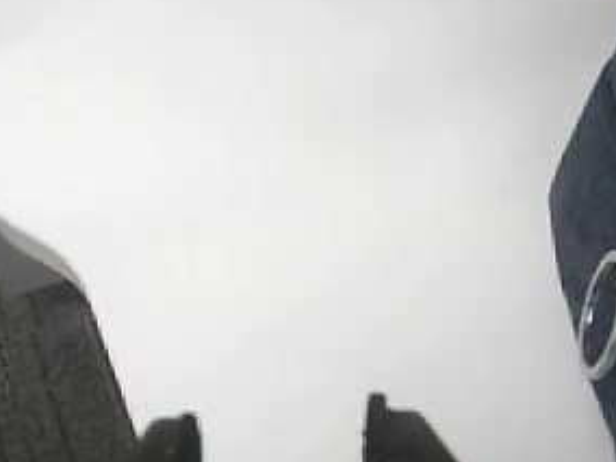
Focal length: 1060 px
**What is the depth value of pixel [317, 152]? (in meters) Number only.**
0.372

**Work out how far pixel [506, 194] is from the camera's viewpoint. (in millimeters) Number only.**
355

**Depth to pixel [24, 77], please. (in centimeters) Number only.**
40.1

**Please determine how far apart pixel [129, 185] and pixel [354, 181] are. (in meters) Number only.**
0.078

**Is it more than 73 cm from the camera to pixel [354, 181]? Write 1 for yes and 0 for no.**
0

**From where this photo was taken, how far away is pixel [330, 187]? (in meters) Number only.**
0.363

